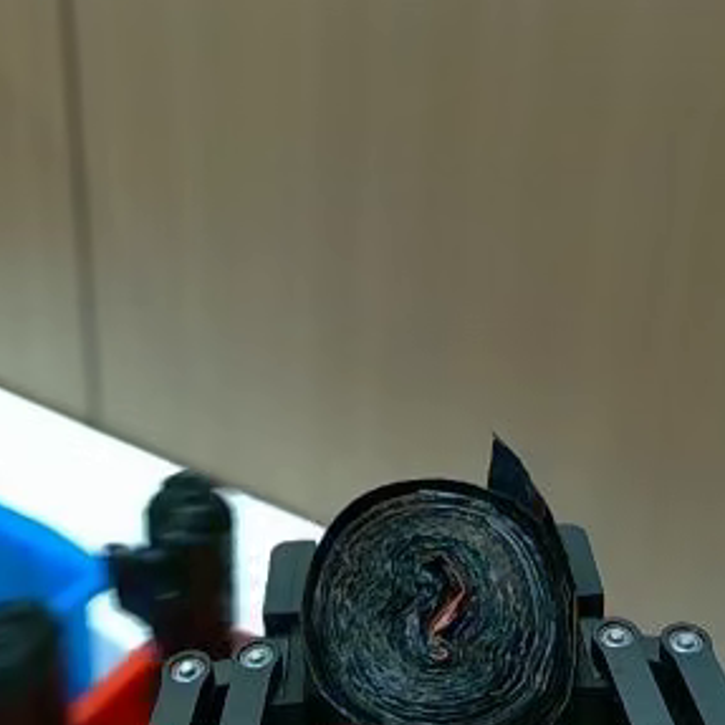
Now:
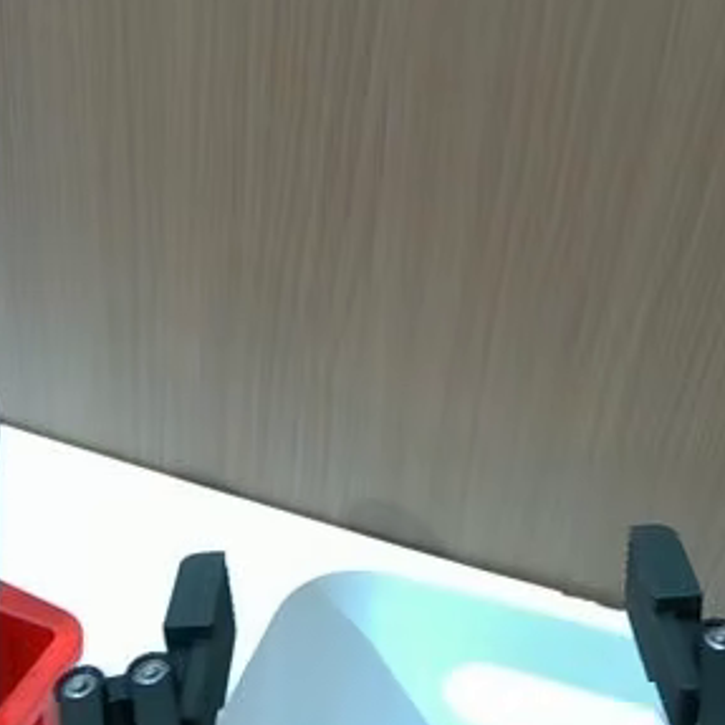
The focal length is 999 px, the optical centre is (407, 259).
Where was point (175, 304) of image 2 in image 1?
[571, 464]
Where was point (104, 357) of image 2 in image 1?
hidden
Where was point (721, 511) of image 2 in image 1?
out of view
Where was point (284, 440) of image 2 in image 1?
[665, 603]
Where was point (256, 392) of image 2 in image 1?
[642, 554]
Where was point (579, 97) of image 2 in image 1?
out of view
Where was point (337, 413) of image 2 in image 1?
out of view
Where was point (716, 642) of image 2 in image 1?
on the gripper
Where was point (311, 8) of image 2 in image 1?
out of view
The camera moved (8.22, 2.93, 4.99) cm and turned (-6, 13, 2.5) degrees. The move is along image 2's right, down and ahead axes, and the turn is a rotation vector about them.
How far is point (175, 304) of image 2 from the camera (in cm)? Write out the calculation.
In image 1: (571, 464)
Lens distortion: small
With the camera's turn undone = (571, 464) rotated by (6, -13, -2.5) degrees = (348, 353)
Disparity in x = 348 − 175 = 173 px
Pixels from centre = 348 − 407 = -59 px
Depth = (focal length × move right − pixels from centre × move ahead) / disparity = (999 × 8.22 − (-59) × 4.99) / 173 = (8211.78 − (-294.41)) / 173 = 8506.19 / 173 = 49.2 cm
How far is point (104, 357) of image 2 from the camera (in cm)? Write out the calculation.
In image 1: hidden, so can't triangulate
Depth by eye ≈ 51.8 cm
